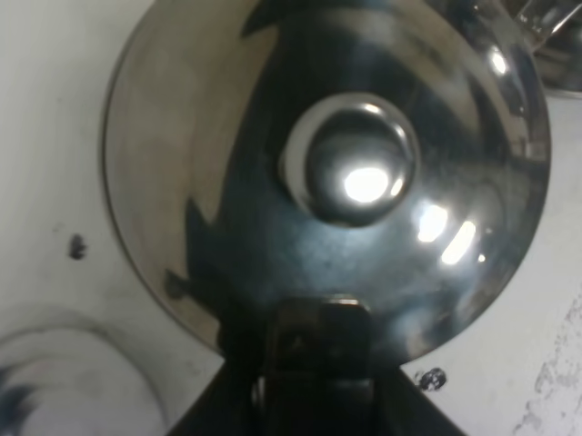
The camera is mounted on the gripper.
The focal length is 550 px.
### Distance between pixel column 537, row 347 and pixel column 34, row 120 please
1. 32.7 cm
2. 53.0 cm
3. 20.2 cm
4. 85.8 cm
3

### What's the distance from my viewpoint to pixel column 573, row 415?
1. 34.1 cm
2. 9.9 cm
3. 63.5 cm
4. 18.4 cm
4

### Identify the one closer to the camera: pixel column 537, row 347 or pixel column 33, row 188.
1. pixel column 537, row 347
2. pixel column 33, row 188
1

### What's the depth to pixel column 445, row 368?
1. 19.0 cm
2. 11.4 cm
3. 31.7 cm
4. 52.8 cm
1

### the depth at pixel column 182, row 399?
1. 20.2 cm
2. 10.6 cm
1

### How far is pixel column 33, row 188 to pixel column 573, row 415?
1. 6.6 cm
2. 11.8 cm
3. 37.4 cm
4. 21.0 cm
4

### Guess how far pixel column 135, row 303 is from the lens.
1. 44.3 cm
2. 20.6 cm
2

